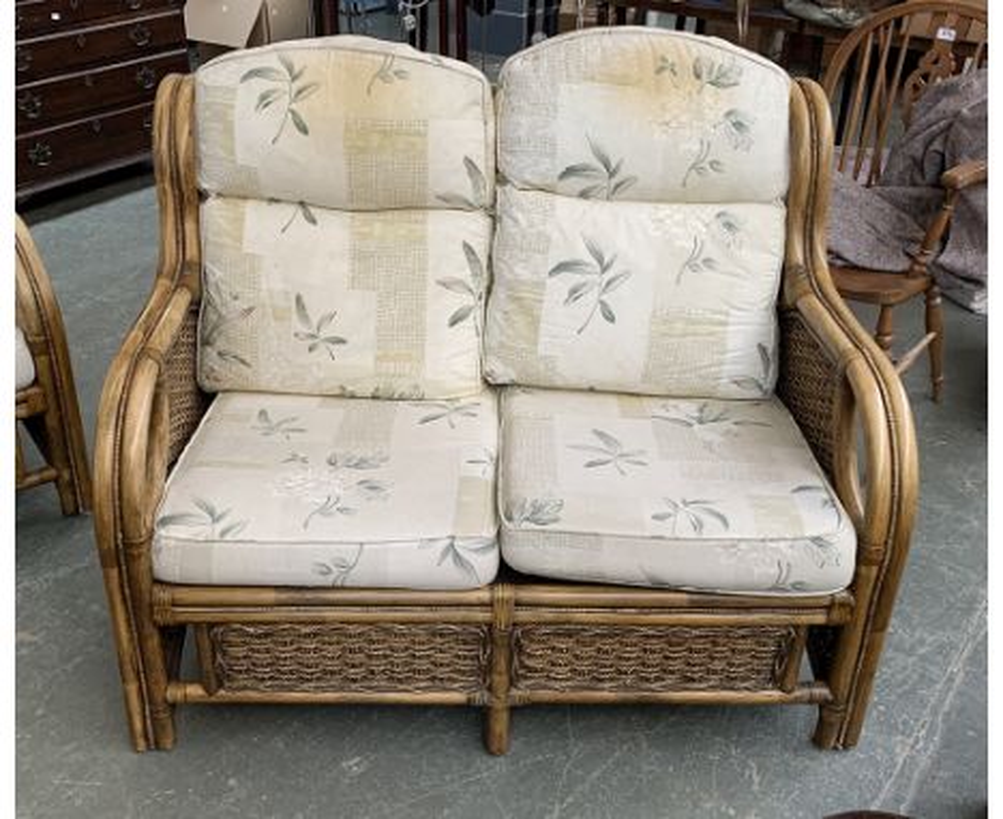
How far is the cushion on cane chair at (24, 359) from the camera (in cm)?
187.6
